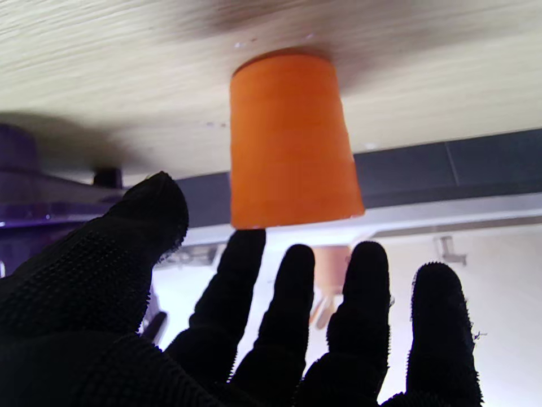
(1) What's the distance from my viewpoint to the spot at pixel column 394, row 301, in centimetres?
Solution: Roughly 50.1 cm from the viewpoint.
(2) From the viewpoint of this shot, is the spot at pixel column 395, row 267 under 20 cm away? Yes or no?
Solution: No.
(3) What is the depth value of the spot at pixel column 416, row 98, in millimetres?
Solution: Approximately 236 mm.
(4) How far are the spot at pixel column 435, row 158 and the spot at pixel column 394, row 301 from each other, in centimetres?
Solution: It comes to 23.3 cm.
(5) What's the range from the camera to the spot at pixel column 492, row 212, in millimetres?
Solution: Its depth is about 484 mm.
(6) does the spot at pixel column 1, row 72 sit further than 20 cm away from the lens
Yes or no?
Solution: No.
